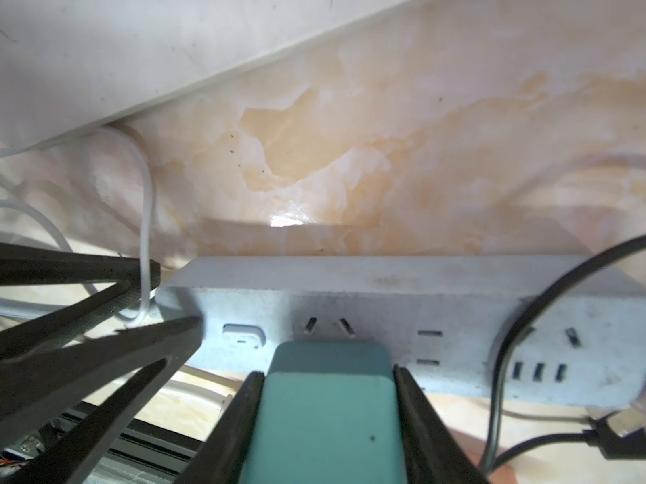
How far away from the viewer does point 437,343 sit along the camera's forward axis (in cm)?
9.7

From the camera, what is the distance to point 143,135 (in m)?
0.117

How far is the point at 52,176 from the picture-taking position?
0.135m

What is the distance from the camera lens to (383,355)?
0.093m

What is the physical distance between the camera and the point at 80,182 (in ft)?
0.438

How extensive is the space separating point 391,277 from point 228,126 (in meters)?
0.084

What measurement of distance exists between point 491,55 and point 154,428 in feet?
0.971

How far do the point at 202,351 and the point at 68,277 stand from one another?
5.9 centimetres

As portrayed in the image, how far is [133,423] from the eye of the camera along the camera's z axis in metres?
0.219

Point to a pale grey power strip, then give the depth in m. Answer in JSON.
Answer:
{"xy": [407, 293], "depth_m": 0.092}

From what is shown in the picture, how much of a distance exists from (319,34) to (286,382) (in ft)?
0.326

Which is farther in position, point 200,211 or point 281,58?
point 200,211

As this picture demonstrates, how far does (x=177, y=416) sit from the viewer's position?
0.203 m

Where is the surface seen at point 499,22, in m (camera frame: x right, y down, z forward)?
(0.053, -0.061, 0.080)

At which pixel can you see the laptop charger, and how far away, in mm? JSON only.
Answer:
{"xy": [327, 419], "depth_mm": 76}

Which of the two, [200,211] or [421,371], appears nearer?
[421,371]

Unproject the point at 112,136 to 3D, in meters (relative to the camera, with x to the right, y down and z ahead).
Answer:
(-0.092, -0.043, 0.119)

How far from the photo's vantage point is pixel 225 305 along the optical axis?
4.32 inches
